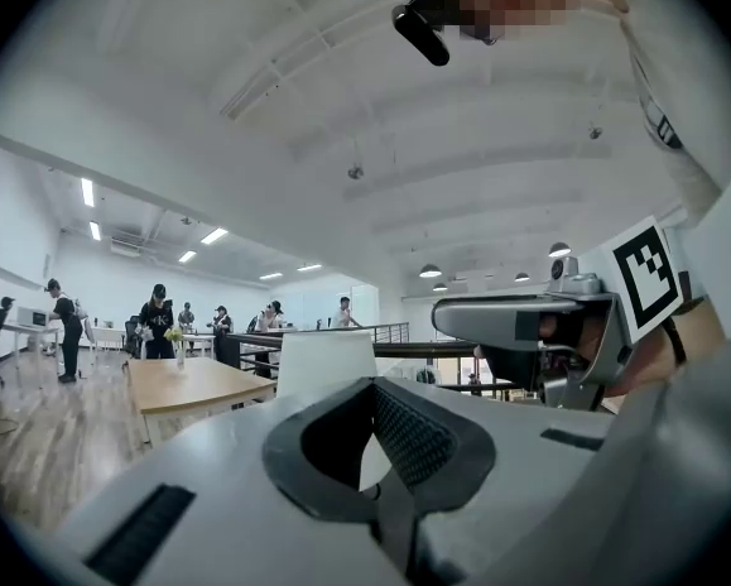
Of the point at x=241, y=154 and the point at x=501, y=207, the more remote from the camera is the point at x=501, y=207.
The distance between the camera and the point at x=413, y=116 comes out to 6.3 feet.
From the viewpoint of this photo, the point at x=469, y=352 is 3.0 feet away.
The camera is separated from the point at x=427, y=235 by 16.5 feet.
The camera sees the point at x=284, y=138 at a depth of 6.8 feet.
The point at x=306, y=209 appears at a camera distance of 9.3 feet.
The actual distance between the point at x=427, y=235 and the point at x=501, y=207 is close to 6.7 feet.
